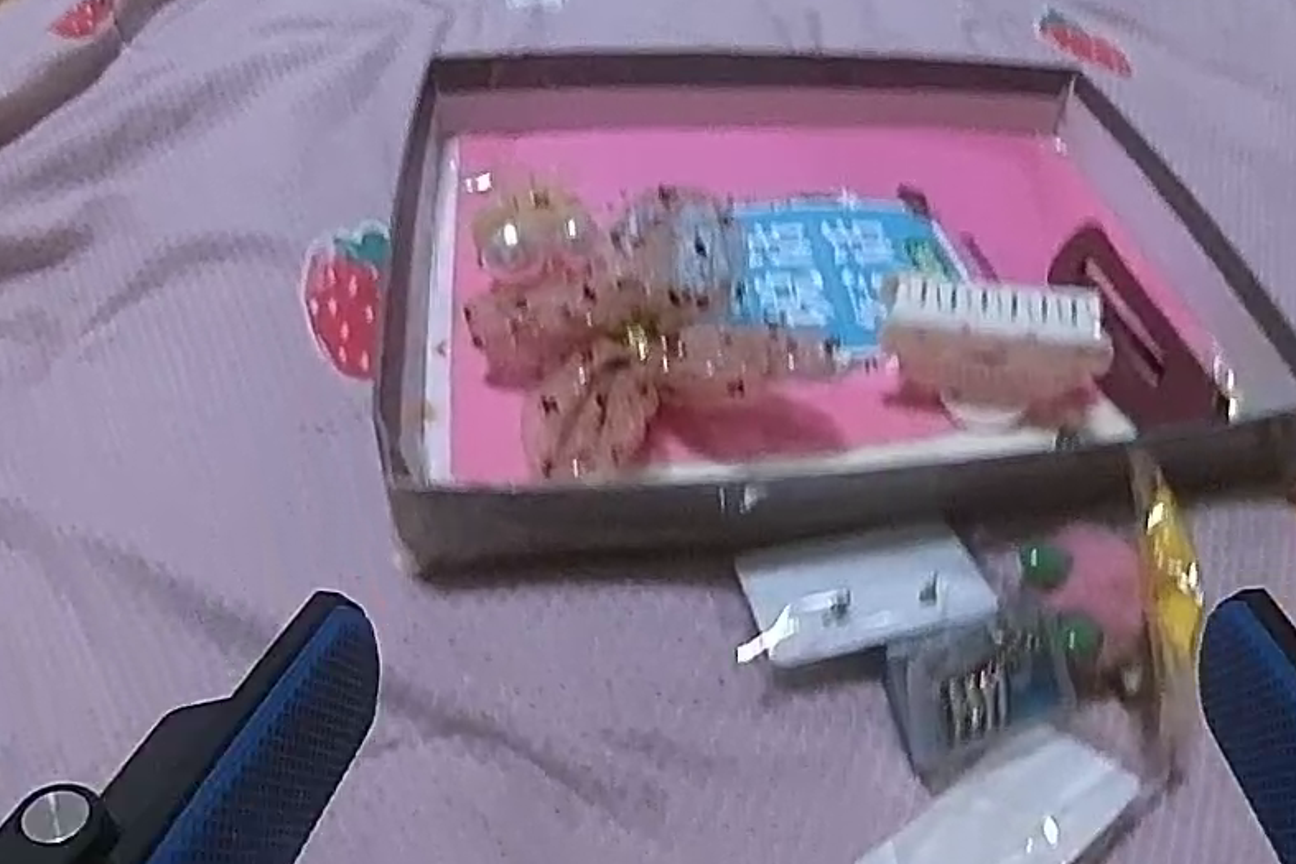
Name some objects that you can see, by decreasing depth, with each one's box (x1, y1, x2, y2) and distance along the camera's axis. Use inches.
- blue card: [730, 196, 968, 359]; 14.9 in
- pink hair bow: [464, 188, 835, 479]; 12.0 in
- white plastic packet: [736, 523, 996, 668]; 10.2 in
- yellow packet: [1130, 453, 1205, 778]; 9.9 in

